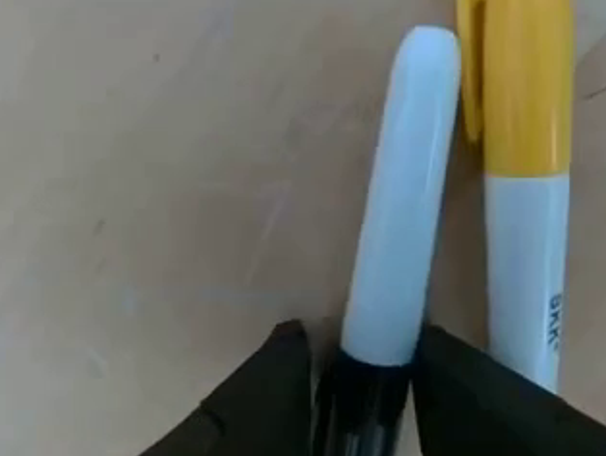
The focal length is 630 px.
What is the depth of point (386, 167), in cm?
8.5
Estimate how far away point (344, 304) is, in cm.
10.2
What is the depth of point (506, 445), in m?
0.069
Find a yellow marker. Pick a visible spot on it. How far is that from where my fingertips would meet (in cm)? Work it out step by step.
Where the fingertips would meet: at (354, 348), depth ≈ 11.0 cm
Yellow marker: at (516, 22), depth ≈ 8.0 cm
Ahead = object depth - fingertip depth = 8.0 - 11.0 = -3.0 cm
Right of the fingertips ≈ 1.8 cm
Down from the fingertips ≈ -4.7 cm
Distance = √(ahead² + right² + down²) = √((-3.0)² + 1.8² + (-4.7)²) = 5.9 cm
